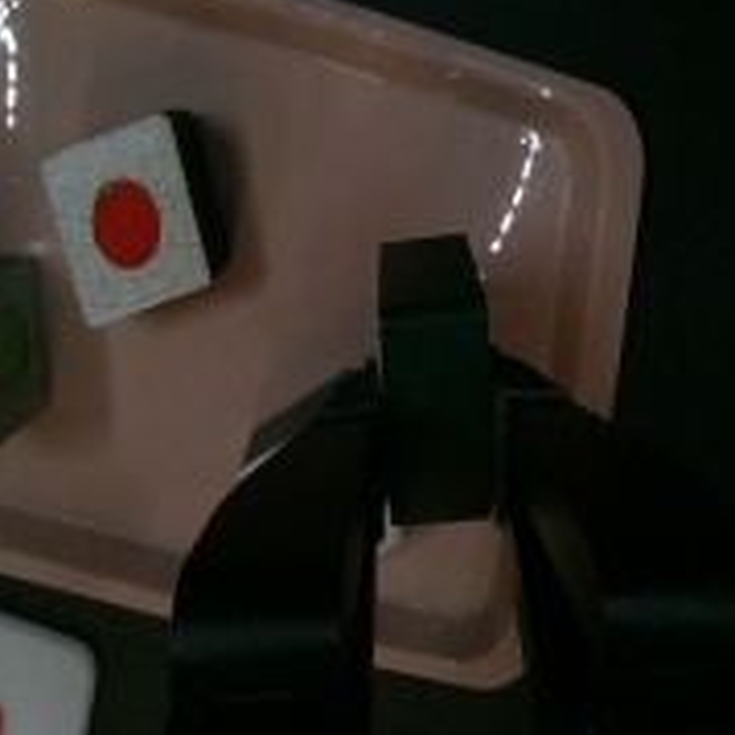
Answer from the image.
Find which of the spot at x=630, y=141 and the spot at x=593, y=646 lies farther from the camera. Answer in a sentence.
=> The spot at x=630, y=141 is further.
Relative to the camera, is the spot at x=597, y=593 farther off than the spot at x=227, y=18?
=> No
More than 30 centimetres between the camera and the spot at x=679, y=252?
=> No
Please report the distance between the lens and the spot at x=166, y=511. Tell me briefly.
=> Roughly 20.9 centimetres.
